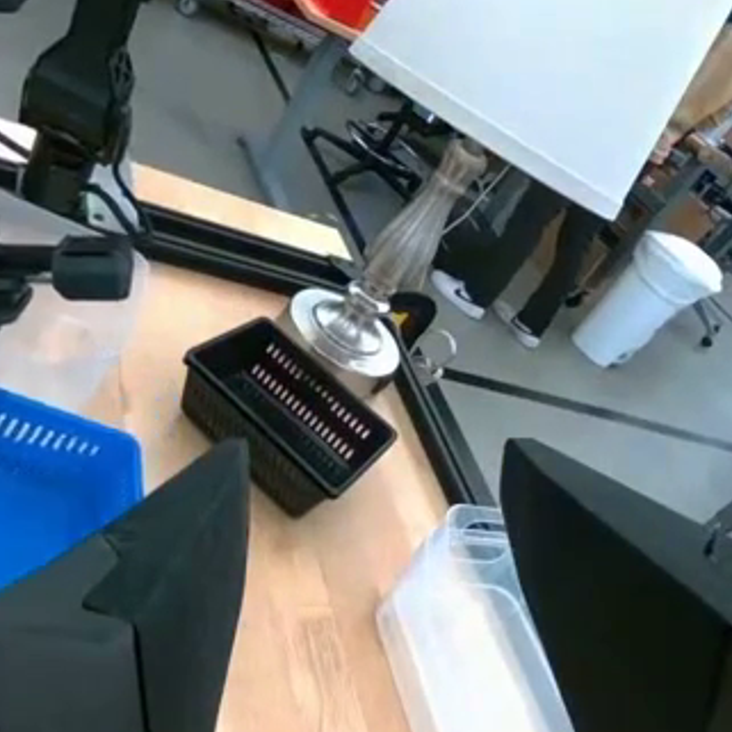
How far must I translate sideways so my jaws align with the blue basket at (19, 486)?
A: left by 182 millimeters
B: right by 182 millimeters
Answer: A: left by 182 millimeters
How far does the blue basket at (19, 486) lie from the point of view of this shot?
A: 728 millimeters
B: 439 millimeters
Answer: B: 439 millimeters
